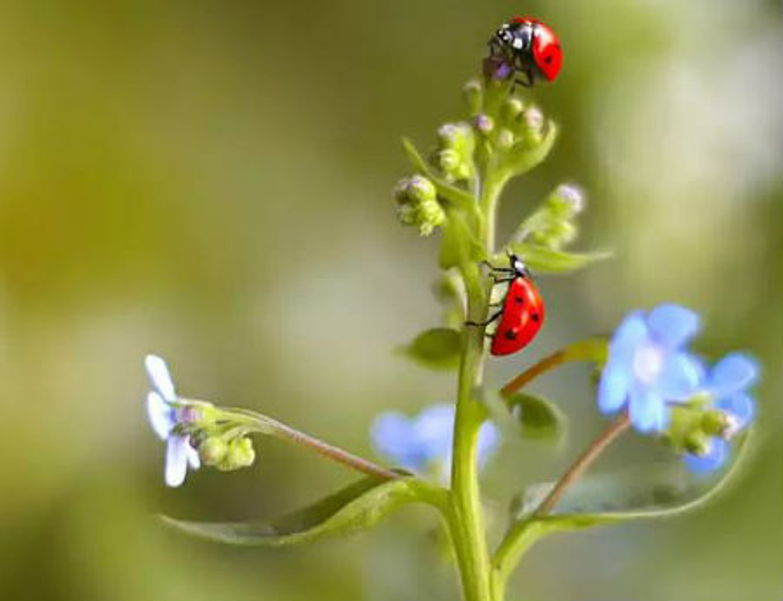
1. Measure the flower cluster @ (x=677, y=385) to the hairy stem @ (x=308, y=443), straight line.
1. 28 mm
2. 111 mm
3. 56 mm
1
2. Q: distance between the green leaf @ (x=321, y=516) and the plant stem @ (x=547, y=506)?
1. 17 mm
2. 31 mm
1
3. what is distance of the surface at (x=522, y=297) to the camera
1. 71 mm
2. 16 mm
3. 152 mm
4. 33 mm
3
